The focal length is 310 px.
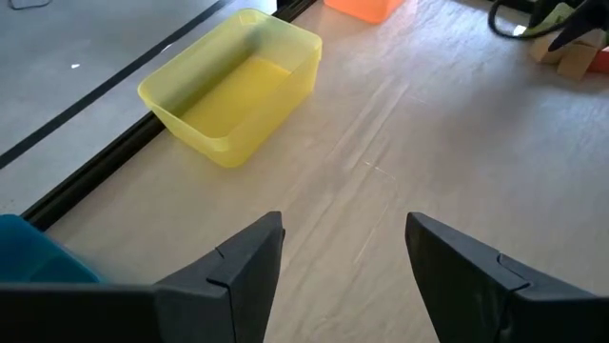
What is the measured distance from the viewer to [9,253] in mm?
261

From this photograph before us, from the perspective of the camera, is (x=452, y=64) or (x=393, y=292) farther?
(x=452, y=64)

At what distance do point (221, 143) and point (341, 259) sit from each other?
0.524 feet

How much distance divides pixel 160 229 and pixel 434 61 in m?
0.414

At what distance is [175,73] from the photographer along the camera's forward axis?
1.142 feet

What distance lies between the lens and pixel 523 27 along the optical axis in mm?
478

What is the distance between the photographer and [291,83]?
34.6 cm

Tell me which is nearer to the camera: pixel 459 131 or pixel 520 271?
pixel 520 271

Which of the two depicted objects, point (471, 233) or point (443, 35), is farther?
point (443, 35)

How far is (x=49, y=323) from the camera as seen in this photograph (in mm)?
37

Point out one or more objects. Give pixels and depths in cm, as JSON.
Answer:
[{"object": "yellow bin", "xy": [233, 85], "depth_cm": 41.0}]

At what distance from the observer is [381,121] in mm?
381

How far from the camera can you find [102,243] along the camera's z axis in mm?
302

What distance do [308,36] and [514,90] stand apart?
0.929 feet

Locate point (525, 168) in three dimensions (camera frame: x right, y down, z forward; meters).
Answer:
(0.247, -0.008, 0.346)

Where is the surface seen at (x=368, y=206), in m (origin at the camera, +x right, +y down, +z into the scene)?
(0.064, 0.033, 0.322)

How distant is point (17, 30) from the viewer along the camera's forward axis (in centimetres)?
136.6

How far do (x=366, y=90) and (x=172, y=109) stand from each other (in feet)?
0.805
